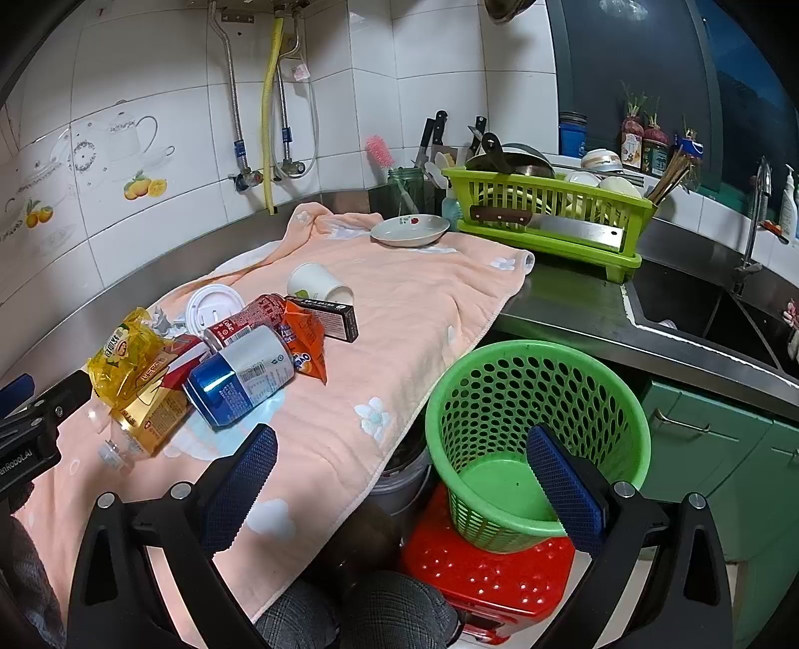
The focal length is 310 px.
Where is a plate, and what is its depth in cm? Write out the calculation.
Location: (420, 224)
Endpoints: (371, 234), (448, 228)
Size in the image = sqrt((448 - 371)^2 + (234 - 228)^2) = 77 px
Real size: about 17.8 cm
Depth = focal length * real size / size in the image = 310 * 17.8 / 77 = 71.7 cm
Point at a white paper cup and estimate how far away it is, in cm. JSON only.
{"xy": [312, 280], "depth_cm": 40.6}
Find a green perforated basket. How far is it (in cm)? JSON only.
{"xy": [503, 388], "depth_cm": 43.1}
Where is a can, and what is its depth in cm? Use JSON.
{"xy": [239, 377], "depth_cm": 25.7}
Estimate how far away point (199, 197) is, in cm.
51.3
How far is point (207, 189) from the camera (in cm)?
52.1
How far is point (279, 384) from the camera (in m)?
0.30
